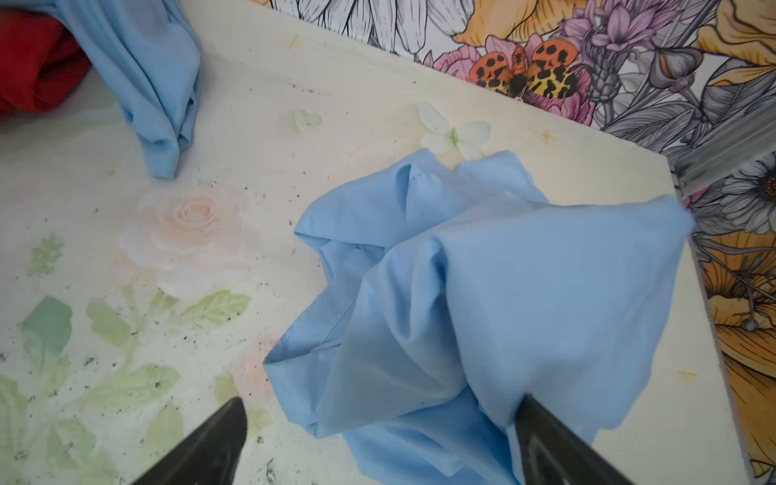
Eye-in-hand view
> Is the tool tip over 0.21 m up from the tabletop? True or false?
false
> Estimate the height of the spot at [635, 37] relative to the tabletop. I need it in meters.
about 0.096 m
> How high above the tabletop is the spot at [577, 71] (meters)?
about 0.045 m
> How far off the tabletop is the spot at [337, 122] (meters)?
about 0.000 m
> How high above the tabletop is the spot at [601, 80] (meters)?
about 0.046 m
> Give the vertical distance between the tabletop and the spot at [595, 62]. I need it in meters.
about 0.061 m
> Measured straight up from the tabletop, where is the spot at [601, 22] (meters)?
about 0.098 m
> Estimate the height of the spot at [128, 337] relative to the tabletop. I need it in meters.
about 0.000 m
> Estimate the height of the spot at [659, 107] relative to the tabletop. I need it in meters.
about 0.040 m
